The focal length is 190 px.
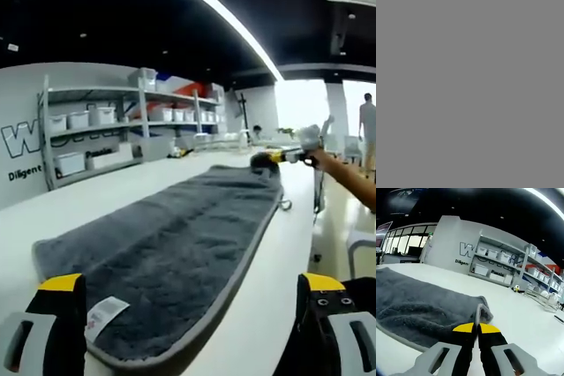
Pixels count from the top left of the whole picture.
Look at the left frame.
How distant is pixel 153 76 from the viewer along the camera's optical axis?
284.3 centimetres

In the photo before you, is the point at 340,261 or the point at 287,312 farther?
the point at 340,261

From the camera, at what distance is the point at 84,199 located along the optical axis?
0.592m

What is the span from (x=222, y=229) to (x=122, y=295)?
0.175 m

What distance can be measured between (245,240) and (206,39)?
423.7 centimetres

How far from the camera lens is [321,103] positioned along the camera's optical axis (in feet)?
14.522

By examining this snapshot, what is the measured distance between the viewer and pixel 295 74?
4.579m

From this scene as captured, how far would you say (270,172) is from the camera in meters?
0.589

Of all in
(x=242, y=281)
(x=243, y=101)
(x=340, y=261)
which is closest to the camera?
(x=242, y=281)

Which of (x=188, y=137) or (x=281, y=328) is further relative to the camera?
(x=188, y=137)

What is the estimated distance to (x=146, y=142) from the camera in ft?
8.401

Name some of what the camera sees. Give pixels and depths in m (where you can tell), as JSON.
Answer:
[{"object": "dark grey towel", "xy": [168, 249], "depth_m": 0.243}, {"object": "white table", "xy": [10, 249]}, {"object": "white label", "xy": [105, 315], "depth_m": 0.128}]

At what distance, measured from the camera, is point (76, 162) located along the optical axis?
2.145 meters

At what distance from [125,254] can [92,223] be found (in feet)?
0.574

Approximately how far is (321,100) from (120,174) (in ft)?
20.780

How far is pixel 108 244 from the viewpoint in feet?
0.876

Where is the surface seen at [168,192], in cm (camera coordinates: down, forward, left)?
(1.1, 52.1, 5.3)

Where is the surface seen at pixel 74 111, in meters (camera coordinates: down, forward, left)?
(-1.201, 2.349, 1.755)
